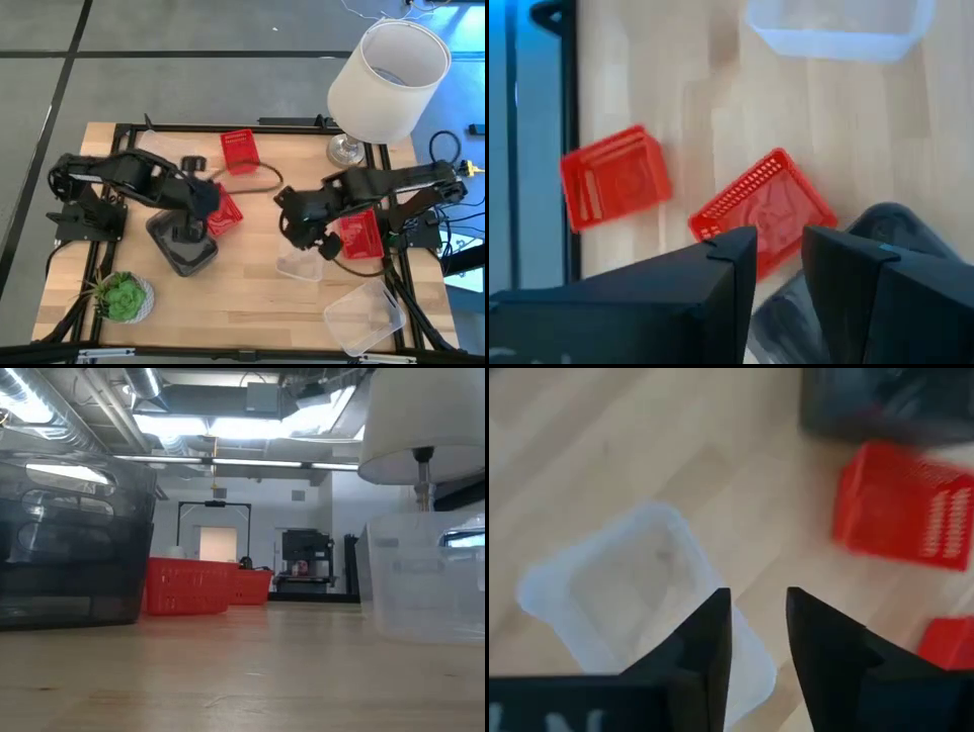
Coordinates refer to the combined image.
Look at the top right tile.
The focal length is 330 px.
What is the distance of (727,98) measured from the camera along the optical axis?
479 millimetres

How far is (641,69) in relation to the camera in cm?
53.8

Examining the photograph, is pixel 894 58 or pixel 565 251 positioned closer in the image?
pixel 894 58

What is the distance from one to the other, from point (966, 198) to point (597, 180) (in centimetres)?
51.7

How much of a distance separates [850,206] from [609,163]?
370 mm

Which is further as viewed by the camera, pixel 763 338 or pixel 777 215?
pixel 777 215

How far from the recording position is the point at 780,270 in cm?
42.7

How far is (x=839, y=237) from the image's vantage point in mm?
86

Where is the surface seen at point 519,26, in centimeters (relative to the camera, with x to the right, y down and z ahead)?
(-47.9, -35.3, 76.3)

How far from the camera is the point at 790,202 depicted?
0.433m

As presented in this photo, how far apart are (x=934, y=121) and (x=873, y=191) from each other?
0.111m

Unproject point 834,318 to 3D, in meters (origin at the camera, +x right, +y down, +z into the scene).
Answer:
(0.025, 0.033, 0.077)

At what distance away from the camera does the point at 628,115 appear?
0.535 m

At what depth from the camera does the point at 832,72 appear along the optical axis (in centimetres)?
43.0

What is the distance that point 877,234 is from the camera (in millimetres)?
313

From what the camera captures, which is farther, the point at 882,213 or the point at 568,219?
the point at 568,219

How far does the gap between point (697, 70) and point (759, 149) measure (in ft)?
0.531

